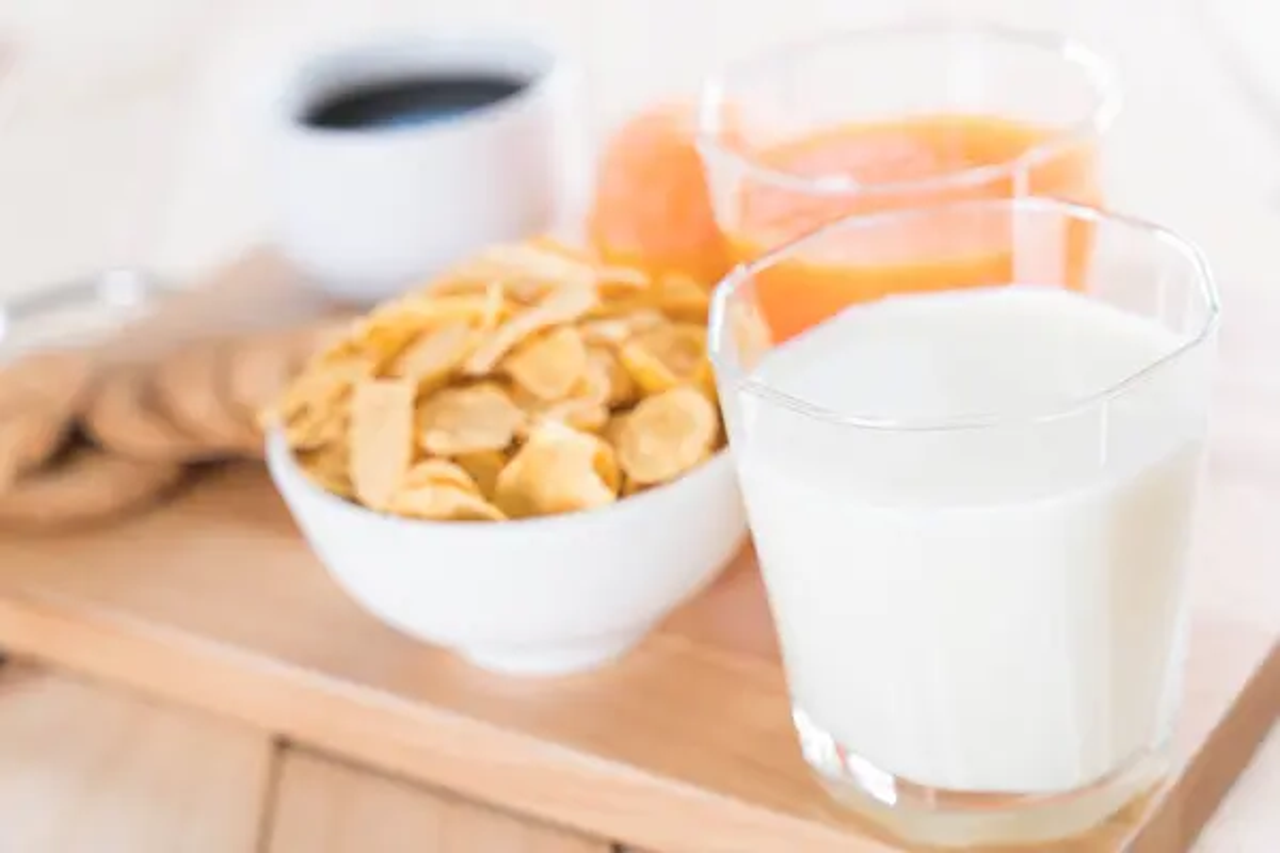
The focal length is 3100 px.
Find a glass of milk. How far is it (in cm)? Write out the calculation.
Position in the image: (980, 506)
Endpoints: (973, 205), (980, 839)
Size in the image = √((980 − 973)² + (839 − 205)²) = 634 px
True size ≈ 10.6 cm
Depth = focal length × true size / size in the image = 3100 × 10.6 / 634 = 51.8 cm
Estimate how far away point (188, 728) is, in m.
0.612
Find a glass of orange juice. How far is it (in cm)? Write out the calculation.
Position in the image: (899, 154)
Endpoints: (711, 197), (1116, 103)
Size in the image = √((1116 − 711)² + (197 − 103)²) = 416 px
True size ≈ 8.5 cm
Depth = focal length × true size / size in the image = 3100 × 8.5 / 416 = 63.3 cm
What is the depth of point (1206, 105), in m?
0.838
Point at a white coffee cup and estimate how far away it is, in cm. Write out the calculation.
Position in the image: (417, 167)
Endpoints: (276, 218), (572, 99)
Size in the image = √((572 − 276)² + (218 − 99)²) = 319 px
True size ≈ 7.4 cm
Depth = focal length × true size / size in the image = 3100 × 7.4 / 319 = 71.9 cm
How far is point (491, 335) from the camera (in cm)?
58.6
